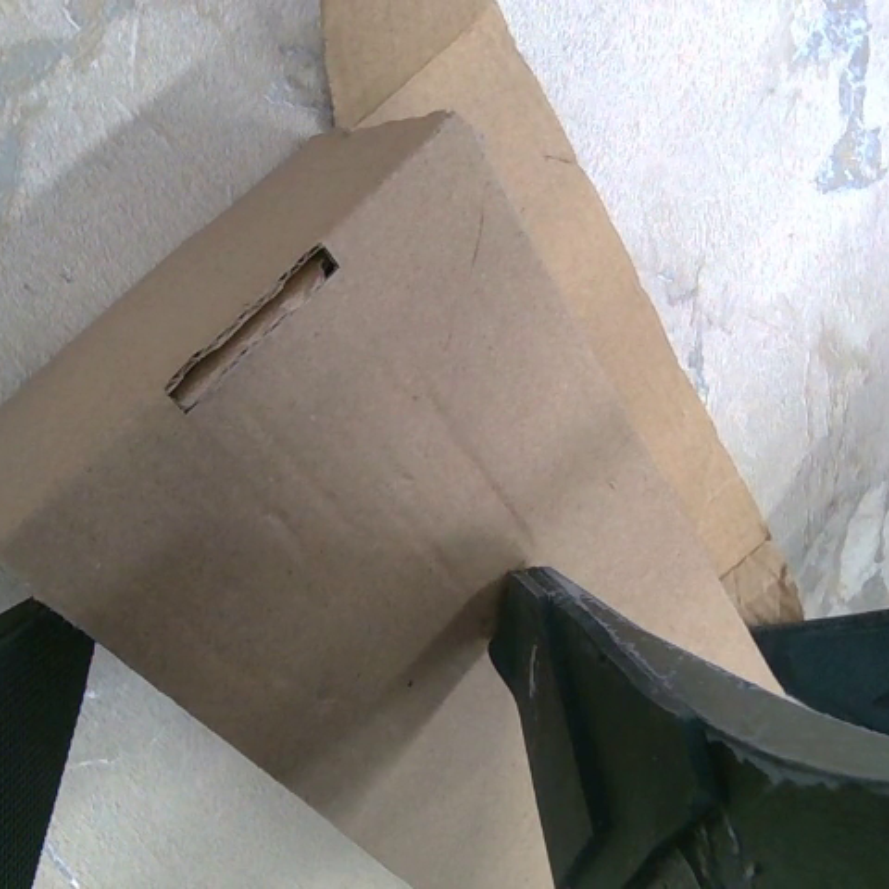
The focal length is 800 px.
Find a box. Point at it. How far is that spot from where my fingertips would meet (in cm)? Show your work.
Where the fingertips would meet: pixel (310, 582), depth ~ 14.8 cm
Box: pixel (321, 436), depth ~ 11.7 cm
Ahead = object depth - fingertip depth = 11.7 - 14.8 = -3.1 cm
Right of the fingertips ~ 0.3 cm
Down from the fingertips ~ -2.7 cm
Distance = sqrt(ahead**2 + right**2 + down**2) = sqrt((-3.1)**2 + 0.3**2 + (-2.7)**2) = 4.1 cm
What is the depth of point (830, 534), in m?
0.28
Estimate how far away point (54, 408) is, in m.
0.12
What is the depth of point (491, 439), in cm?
13.3
